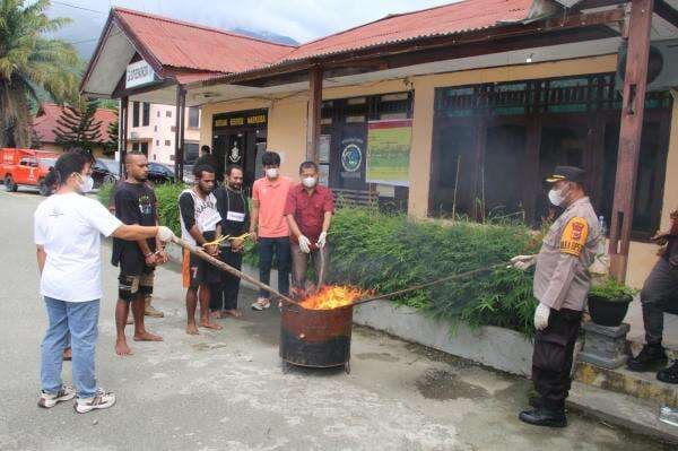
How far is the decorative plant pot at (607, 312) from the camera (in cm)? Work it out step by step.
Edge pixels: (587, 300), (632, 300)
Real size ~ 35.3 cm
Size in pixels = 632 - 587 = 45 px
Focal length ~ 560 px
Distance = focal length * real size / size in pixels = 560 * 35.3 / 45 = 439.3 cm
